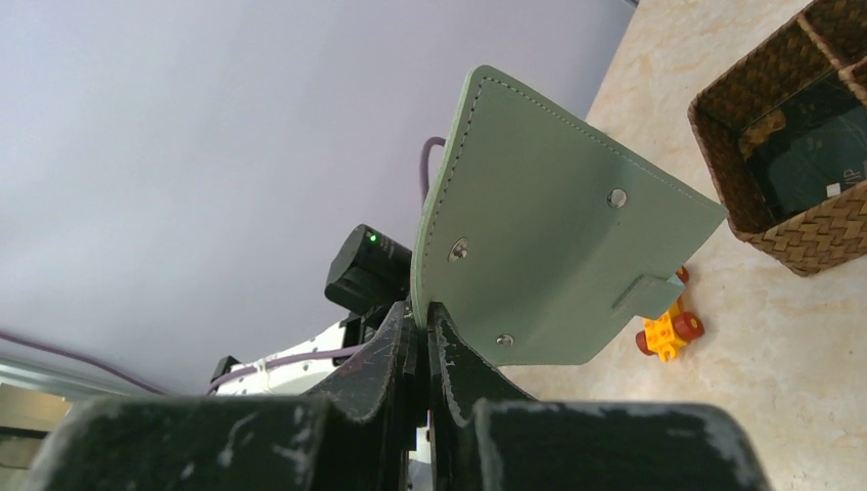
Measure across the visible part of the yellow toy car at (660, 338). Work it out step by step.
Real span ≈ 6.3 cm
Opposite edges: (642, 352), (693, 313)
Apparent span = √((693 - 642)² + (352 - 313)²) = 64 px
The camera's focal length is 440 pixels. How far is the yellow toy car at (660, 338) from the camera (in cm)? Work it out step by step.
Depth = focal length × real span / apparent span = 440 × 6.3 / 64 = 43.3 cm
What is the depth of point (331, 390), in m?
0.08
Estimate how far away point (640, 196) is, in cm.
16.4
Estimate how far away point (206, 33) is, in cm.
66.3
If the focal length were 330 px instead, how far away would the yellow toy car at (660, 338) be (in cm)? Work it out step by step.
Depth = focal length × real span / apparent span = 330 × 6.3 / 64 = 32.5 cm
